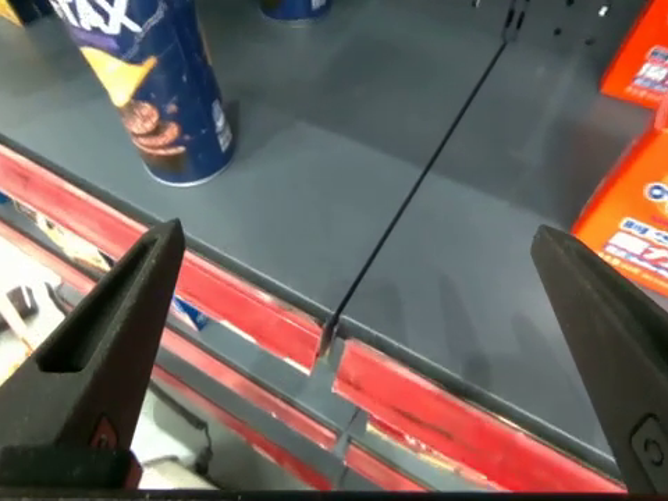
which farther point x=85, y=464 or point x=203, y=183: point x=203, y=183
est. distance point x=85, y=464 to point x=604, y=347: 9 centimetres
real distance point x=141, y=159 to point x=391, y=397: 24 centimetres
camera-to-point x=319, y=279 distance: 27 centimetres
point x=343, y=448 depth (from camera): 64 centimetres
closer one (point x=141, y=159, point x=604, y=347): point x=604, y=347
